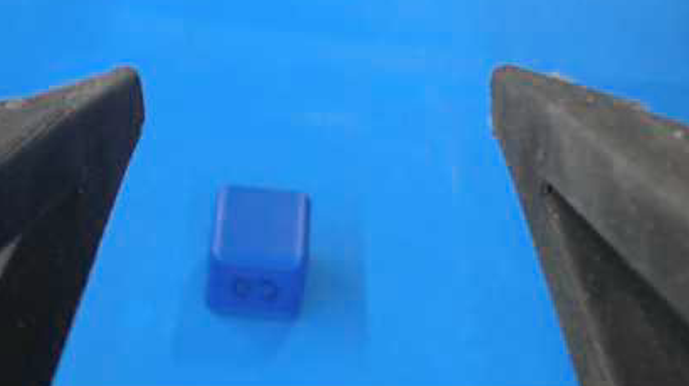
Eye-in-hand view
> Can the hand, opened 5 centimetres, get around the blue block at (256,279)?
yes
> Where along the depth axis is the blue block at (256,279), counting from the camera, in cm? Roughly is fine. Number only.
44
